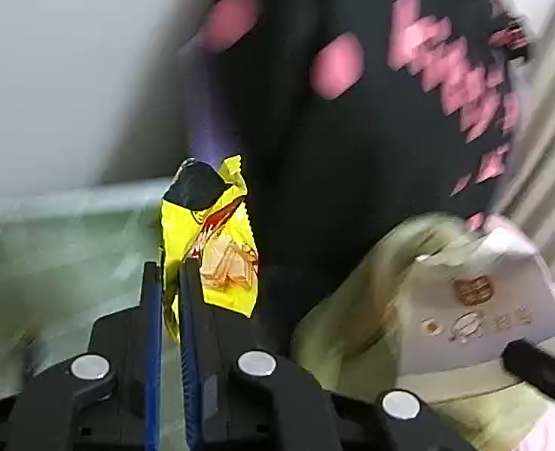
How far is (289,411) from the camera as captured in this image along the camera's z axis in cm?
7.2

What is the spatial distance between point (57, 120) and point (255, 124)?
14.0 cm

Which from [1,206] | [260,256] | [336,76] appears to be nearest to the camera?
[1,206]

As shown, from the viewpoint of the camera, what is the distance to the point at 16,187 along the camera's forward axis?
0.972ft

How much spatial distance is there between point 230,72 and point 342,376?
23.7 centimetres

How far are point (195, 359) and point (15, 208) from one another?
0.835 feet

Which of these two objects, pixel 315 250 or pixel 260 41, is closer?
pixel 260 41

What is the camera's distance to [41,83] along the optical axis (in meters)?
0.26

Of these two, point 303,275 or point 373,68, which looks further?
point 303,275

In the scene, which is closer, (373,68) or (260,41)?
(260,41)

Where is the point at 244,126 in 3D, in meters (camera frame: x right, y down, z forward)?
(-0.023, -0.071, 0.325)

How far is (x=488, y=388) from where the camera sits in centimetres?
21.9

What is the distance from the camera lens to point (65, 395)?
0.224 ft

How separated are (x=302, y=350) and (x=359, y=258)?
0.11m

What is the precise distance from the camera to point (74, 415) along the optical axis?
0.07 m

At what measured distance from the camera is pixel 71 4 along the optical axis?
0.761 feet

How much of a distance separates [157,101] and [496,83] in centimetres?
59.1

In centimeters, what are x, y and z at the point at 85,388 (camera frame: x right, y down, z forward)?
(-3.1, 2.9, 7.1)

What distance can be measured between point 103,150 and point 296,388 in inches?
12.11

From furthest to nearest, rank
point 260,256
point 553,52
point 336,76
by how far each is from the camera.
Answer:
point 553,52, point 260,256, point 336,76

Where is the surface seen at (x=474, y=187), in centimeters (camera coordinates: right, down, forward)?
(40.9, -6.4, 89.0)

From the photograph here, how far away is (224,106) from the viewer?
0.32 meters

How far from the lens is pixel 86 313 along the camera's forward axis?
29.4 centimetres
